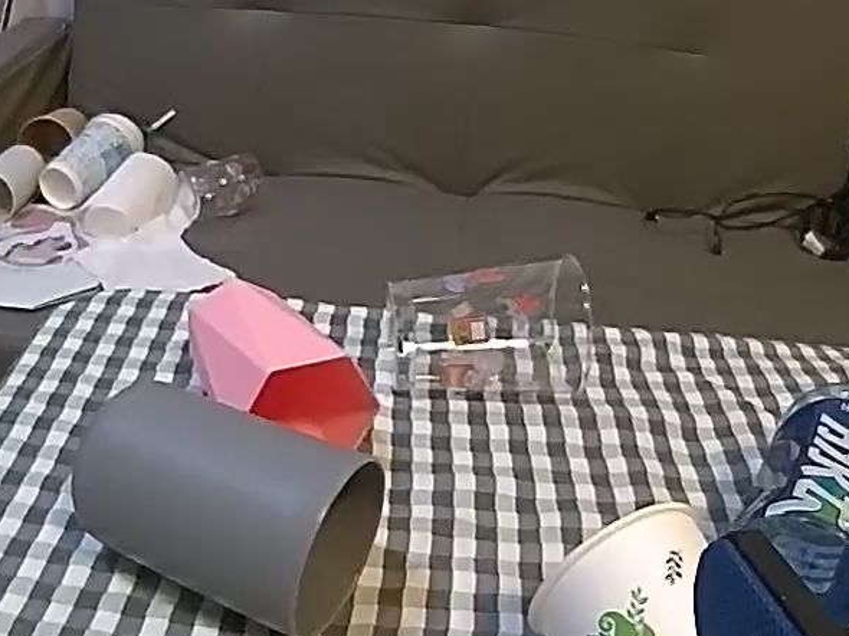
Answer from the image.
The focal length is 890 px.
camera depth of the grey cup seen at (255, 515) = 11.1 in.
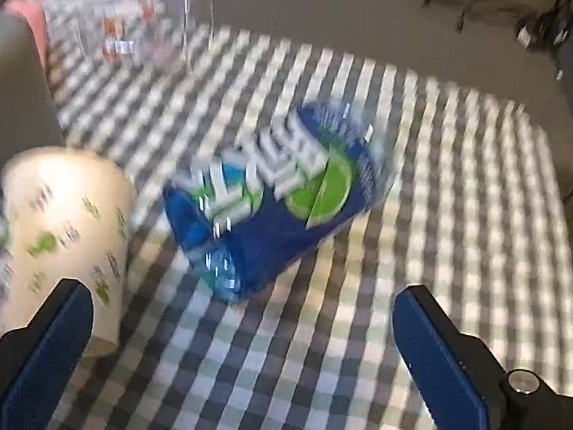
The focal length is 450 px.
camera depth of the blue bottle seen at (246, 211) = 7.2 in.
